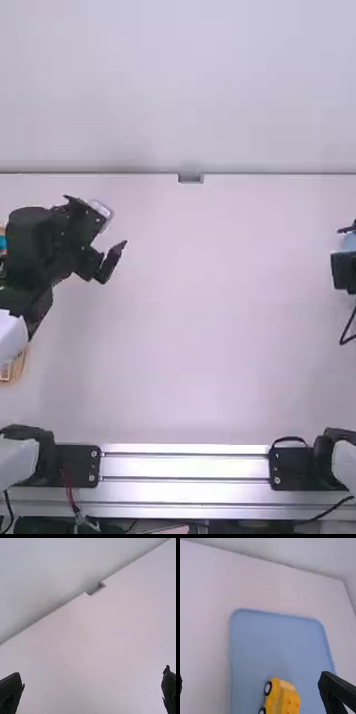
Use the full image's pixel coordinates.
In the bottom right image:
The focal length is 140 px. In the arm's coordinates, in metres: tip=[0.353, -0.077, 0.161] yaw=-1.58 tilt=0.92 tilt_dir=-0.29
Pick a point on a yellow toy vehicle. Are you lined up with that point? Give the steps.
Yellow toy vehicle: pixel (282, 699)
Spot straight below the gripper: (215, 688)
Offset right in the picture ≈ 0.106 m
Offset up in the picture ≈ -0.019 m
Picture right, in the arm's axes = (cos(yaw), sin(yaw)) = (cos(-1.58), sin(-1.58)) = (-0.009, -1.000)
Picture up, in the arm's axes = (-sin(yaw), cos(yaw)) = (1.000, -0.009)
Move = offset right · picture right + offset up · picture up = 0.106 · (-0.009, -1.000) + (-0.019) · (1.000, -0.009) = (-0.020, -0.106) m
Target = tip + move = (0.353, -0.077) + (-0.020, -0.106) = (0.333, -0.183) m
Length of the move = √((-0.020)² + (-0.106)²) = 0.108 m
Lined up (within 0.02 m)? 0.108 ≥ 0.02, so no
